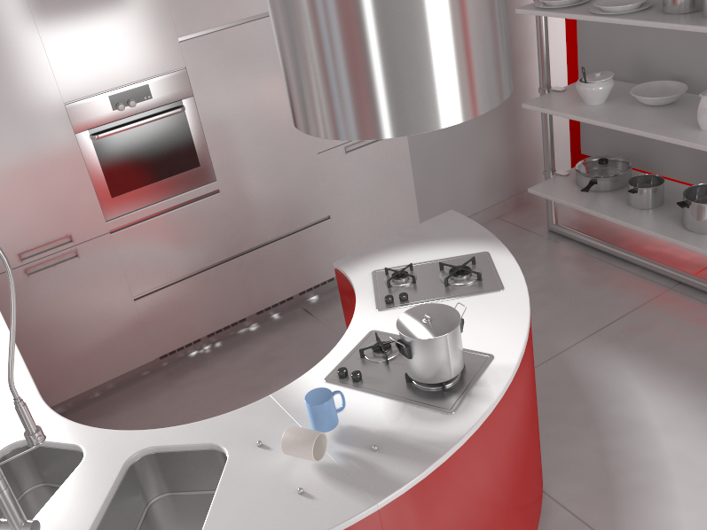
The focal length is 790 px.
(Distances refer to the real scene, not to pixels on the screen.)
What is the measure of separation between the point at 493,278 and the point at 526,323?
308 mm

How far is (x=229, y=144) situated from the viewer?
4.05 metres

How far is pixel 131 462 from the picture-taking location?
230 centimetres

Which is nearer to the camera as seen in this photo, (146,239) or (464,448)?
(464,448)

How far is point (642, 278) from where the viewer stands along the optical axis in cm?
428

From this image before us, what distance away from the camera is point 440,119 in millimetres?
2005

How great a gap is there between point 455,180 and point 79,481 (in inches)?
129

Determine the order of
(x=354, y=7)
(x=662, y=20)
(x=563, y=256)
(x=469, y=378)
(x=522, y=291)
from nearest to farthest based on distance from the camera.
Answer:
(x=354, y=7) → (x=469, y=378) → (x=522, y=291) → (x=662, y=20) → (x=563, y=256)

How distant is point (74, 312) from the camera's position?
390 centimetres

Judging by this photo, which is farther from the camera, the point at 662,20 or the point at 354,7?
the point at 662,20

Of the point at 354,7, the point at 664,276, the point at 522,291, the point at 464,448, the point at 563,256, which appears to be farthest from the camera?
the point at 563,256

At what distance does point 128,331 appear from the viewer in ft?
13.4

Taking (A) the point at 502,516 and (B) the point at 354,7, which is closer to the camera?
(B) the point at 354,7

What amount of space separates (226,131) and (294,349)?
1207mm

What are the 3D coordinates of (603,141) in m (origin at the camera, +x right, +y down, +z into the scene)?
(1.49, -0.74, 4.71)

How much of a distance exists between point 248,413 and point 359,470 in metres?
0.46

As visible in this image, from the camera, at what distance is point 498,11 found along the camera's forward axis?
2.02 metres

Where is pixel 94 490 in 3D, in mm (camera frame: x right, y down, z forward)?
(-723, 630, 2192)

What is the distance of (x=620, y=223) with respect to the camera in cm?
403

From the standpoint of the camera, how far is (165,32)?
12.1 ft

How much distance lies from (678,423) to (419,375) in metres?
1.56

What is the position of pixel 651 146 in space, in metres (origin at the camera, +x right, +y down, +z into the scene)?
(1.67, -0.66, 4.41)

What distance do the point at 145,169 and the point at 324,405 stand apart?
2117 millimetres
